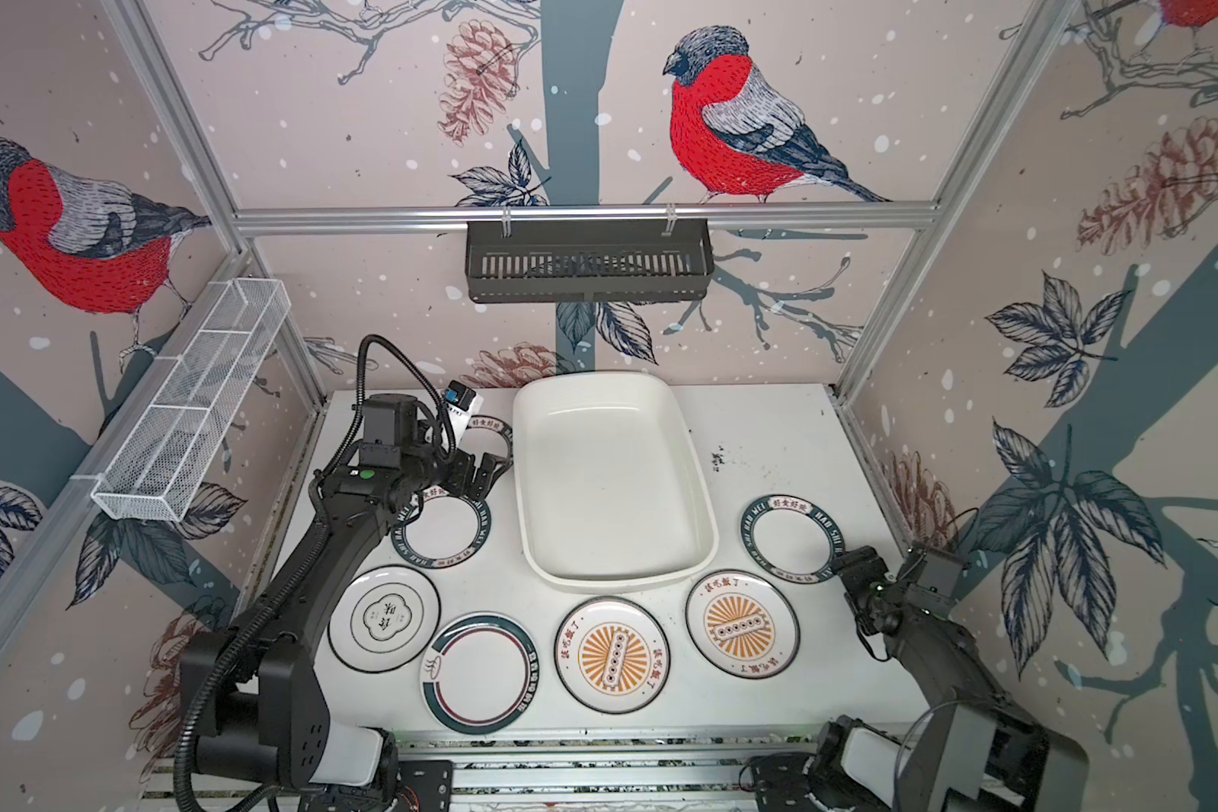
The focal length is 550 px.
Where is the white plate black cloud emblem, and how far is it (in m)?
(383, 618), 0.905 m
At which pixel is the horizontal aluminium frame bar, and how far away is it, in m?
(885, 215), 0.949 m
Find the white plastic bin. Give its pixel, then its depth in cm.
(612, 490), 105.9 cm
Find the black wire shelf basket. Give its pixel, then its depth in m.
(509, 261), 0.956 m
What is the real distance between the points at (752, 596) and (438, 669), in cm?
52.1
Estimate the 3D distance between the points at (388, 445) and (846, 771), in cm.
64.5
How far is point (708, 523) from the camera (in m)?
0.921
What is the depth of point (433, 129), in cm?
86.6
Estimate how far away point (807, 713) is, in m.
0.810
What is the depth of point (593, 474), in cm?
107.1
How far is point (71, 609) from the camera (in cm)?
65.1
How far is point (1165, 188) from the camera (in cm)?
58.4
